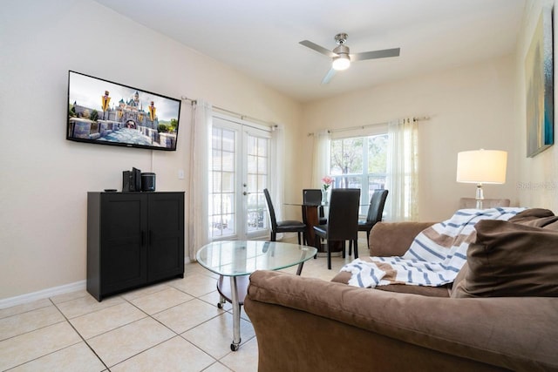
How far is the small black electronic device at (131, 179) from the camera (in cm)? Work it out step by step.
Opposite edges: (132, 167), (132, 191)
True size: about 24.4 cm
Size in pixels = 191 - 167 = 24 px
Focal length: about 250 px
Depth = focal length * true size / size in pixels = 250 * 24.4 / 24 = 254.2 cm
